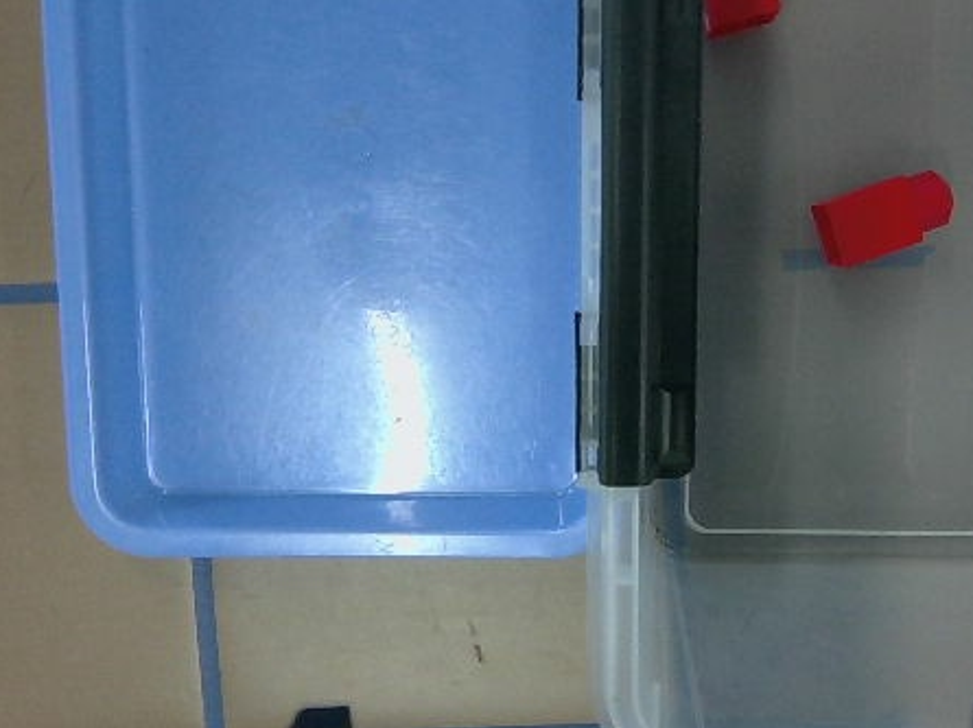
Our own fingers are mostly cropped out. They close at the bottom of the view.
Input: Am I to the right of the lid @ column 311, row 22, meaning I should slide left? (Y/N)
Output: Y
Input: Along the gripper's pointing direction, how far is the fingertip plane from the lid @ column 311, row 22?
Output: 0.338 meters ahead.
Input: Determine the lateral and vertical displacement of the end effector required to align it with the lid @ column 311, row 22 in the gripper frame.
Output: Go 0.145 meters left and 0.178 meters up.
